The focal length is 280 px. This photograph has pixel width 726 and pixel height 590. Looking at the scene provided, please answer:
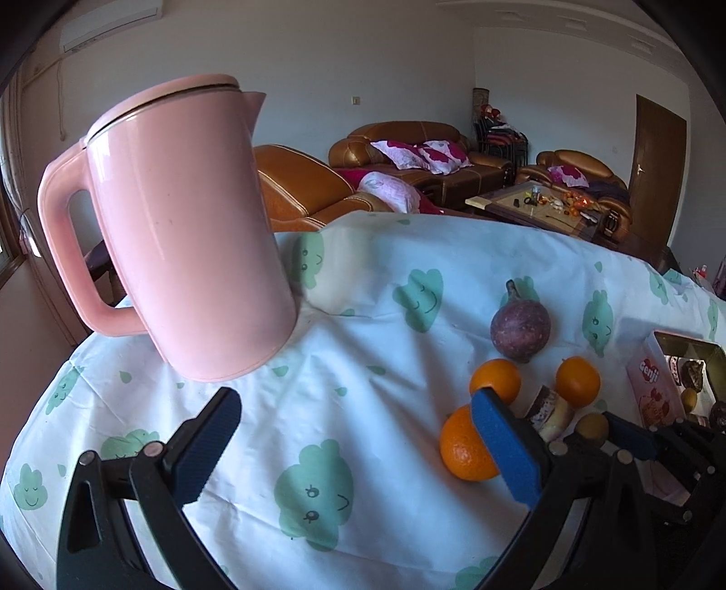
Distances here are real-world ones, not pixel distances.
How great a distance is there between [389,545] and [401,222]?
0.851 ft

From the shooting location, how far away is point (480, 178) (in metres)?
2.292

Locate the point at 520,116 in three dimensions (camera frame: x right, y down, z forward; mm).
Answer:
(2443, -2863, 2807)

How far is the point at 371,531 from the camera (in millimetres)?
112

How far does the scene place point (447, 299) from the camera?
0.234 m

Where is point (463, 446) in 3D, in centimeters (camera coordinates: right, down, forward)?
(5.6, 7.0, 12.3)

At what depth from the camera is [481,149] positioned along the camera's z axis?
3.233 metres

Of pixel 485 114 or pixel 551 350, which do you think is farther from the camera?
pixel 485 114

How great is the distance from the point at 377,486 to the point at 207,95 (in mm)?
242

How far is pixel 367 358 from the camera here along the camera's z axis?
0.652ft

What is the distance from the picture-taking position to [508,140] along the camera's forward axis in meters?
2.789

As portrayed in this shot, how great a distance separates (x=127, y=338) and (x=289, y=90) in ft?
7.882

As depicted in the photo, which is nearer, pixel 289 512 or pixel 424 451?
pixel 289 512

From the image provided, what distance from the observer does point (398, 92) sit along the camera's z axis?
7.671ft

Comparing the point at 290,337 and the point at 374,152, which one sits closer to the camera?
the point at 290,337

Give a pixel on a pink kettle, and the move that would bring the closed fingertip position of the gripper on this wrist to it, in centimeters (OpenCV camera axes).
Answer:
(182, 236), offset (-10.3, -7.9, 0.8)

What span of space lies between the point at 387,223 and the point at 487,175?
2821mm

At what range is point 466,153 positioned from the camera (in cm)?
286.8
